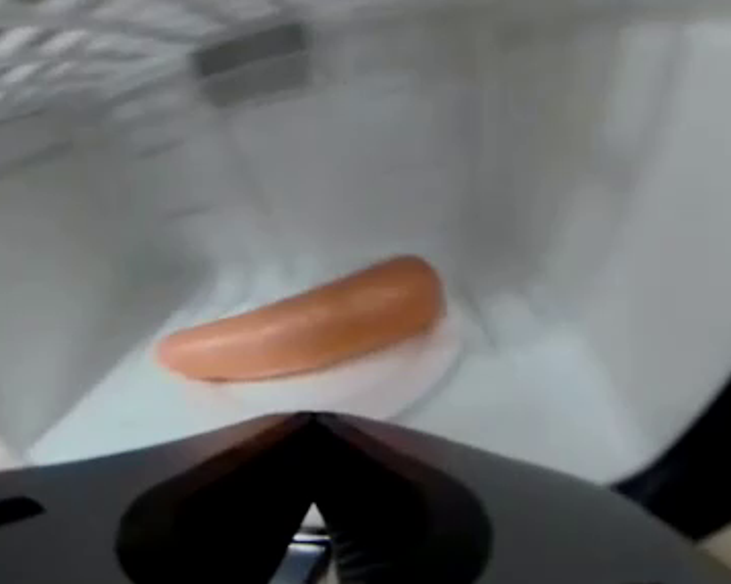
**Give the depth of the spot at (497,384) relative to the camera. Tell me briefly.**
The camera sees the spot at (497,384) at a depth of 15.4 centimeters.

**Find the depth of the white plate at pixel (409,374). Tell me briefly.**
The white plate at pixel (409,374) sits 16.8 centimeters from the camera.

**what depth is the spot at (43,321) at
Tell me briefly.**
The estimated depth of the spot at (43,321) from the camera is 12.8 centimeters.

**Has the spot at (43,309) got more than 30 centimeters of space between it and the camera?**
No.

